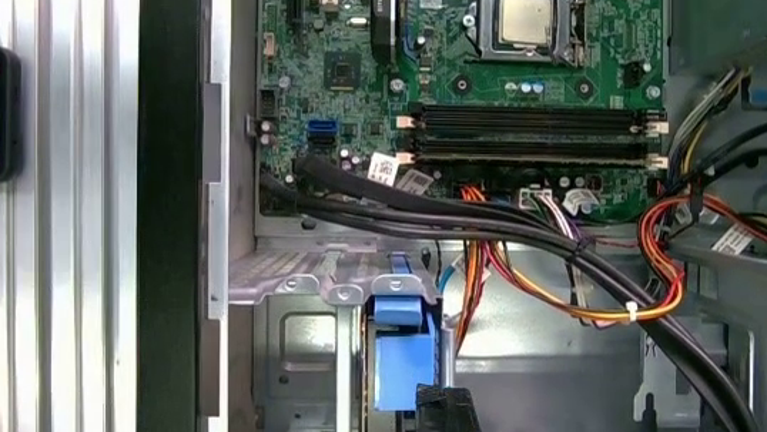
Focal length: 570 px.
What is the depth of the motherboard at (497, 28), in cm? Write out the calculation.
Actual size ≈ 24.6 cm
Edges: (260, 24), (664, 31)
Size in the image = √((664 - 260)² + (31 - 24)²) = 404 px
Depth = focal length × actual size / size in the image = 570 × 24.6 / 404 = 34.7 cm
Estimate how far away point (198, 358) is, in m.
0.178
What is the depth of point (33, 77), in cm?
33.9
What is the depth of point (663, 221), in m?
0.335
